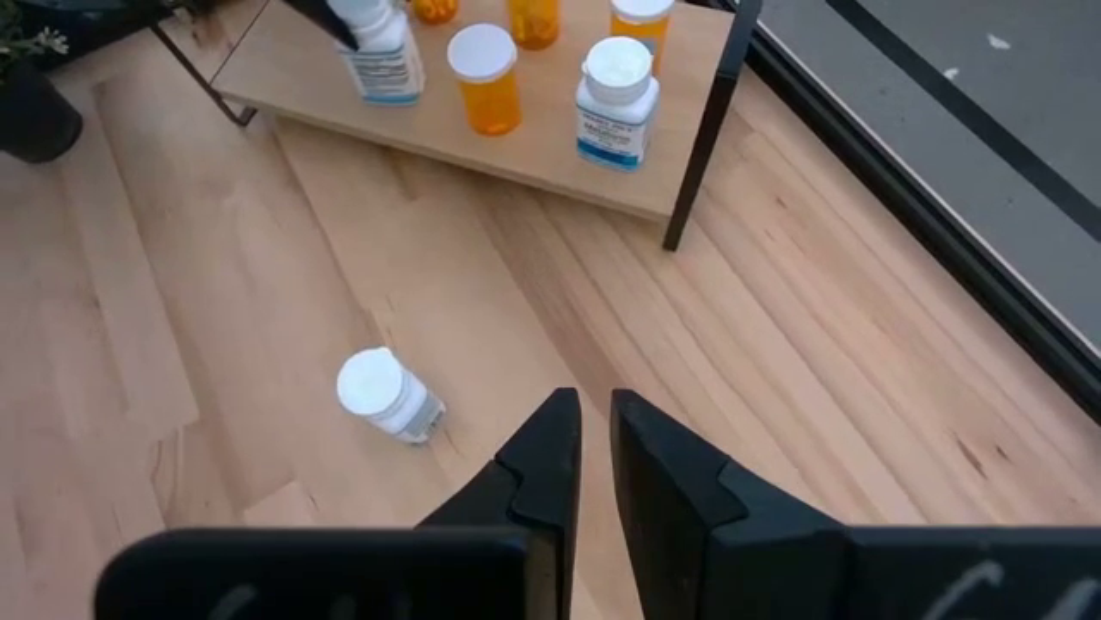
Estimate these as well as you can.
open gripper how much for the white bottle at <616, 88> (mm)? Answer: ~50 mm
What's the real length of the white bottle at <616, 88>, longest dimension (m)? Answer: ~0.085 m
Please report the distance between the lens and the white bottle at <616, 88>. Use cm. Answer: ~33.1 cm
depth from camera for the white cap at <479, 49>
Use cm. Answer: ~36.8 cm
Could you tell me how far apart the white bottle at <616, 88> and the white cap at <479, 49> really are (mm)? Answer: ~103 mm
